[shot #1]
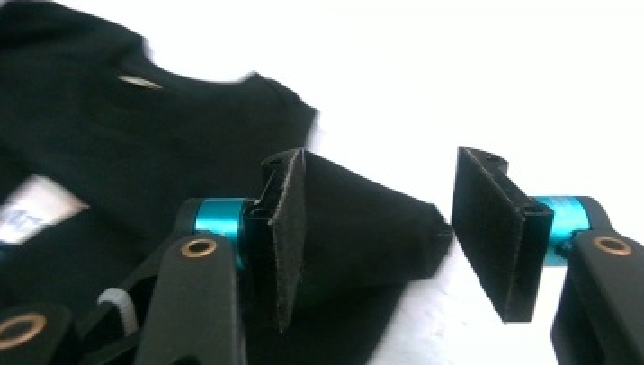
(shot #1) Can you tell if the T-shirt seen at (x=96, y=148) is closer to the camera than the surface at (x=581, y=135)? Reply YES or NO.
NO.

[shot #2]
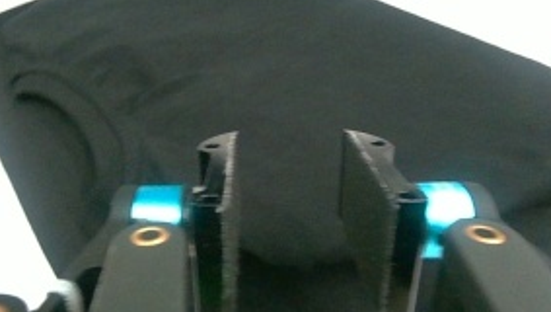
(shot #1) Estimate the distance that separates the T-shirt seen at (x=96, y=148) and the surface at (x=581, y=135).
Roughly 264 mm.

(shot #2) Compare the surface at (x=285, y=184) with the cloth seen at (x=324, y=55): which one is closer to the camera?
The surface at (x=285, y=184).

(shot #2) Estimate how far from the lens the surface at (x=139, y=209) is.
Roughly 79 mm.

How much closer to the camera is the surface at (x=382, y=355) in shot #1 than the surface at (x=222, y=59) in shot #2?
118 mm.

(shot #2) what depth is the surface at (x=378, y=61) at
Roughly 251 mm.

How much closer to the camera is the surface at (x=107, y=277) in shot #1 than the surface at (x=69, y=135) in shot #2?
46 mm.

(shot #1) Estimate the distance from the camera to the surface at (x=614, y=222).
Roughly 162 mm.

